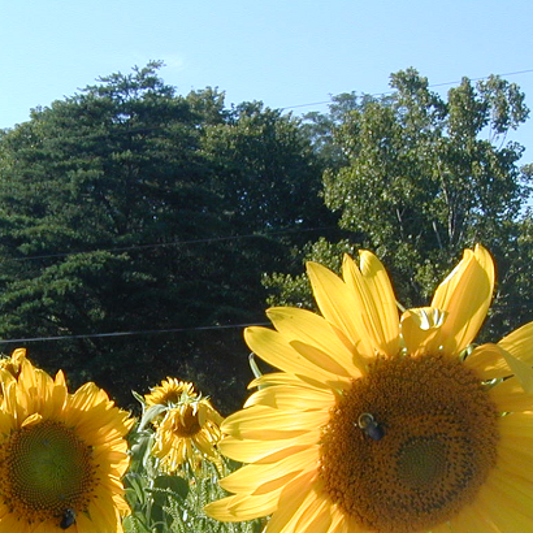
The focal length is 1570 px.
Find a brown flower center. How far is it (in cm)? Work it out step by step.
Position in the image: (410, 443)
Endpoints: (343, 511), (475, 375)
Span in pixels = √((475 - 343)² + (511 - 375)²) = 190 px
Physical span ≈ 11.8 cm
Depth = focal length · physical span / span in pixels = 1570 · 11.8 / 190 = 97.5 cm
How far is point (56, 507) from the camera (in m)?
1.19
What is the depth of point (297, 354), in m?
0.96
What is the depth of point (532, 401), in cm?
97.9
